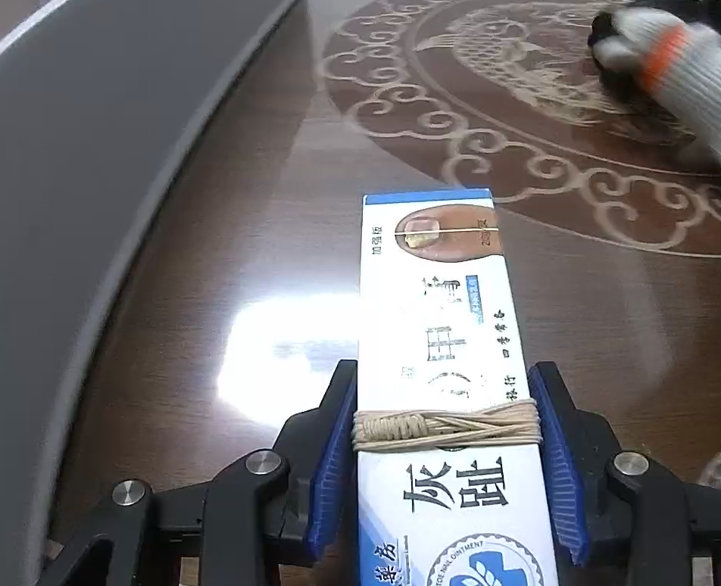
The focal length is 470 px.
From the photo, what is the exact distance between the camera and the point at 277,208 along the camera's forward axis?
17.4cm

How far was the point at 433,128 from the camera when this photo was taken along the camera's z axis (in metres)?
0.194

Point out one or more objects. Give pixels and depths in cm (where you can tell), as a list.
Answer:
- grey padded panel (75, 49)
- long flat ointment box (444, 488): 8.6 cm

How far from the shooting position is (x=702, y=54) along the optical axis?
0.131 meters

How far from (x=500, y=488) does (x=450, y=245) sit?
2.68 inches

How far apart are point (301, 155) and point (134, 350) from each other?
4.10 inches

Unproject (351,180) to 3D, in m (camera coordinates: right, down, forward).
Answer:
(-0.004, -0.044, 0.179)

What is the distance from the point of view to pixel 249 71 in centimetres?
24.4

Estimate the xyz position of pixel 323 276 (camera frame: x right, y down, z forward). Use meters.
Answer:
(-0.012, -0.005, 0.154)

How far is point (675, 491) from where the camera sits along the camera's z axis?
6.0 cm

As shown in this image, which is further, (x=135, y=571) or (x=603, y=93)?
(x=603, y=93)

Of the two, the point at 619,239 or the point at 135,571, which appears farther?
the point at 619,239

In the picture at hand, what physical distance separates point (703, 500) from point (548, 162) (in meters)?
0.149

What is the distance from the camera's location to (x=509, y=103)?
202 millimetres

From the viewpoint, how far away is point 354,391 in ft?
0.355

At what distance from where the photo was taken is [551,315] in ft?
0.443

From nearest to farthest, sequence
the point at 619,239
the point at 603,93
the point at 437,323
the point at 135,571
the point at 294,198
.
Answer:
the point at 135,571, the point at 437,323, the point at 619,239, the point at 294,198, the point at 603,93

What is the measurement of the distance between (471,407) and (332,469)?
0.109ft
